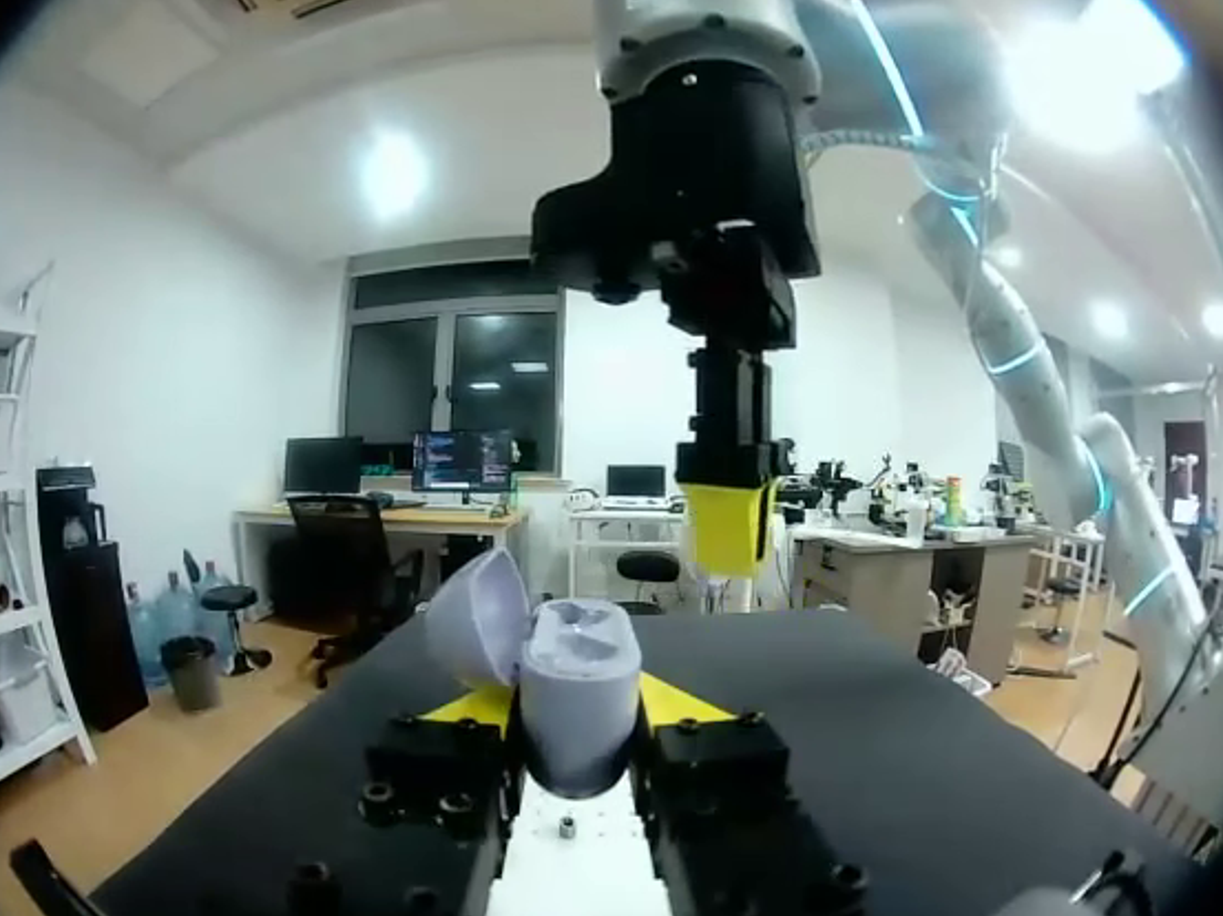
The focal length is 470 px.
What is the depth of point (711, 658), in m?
0.521
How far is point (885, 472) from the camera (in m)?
2.261
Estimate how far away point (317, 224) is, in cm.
218.3
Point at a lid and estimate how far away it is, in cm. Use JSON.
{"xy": [478, 613], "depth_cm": 10.1}
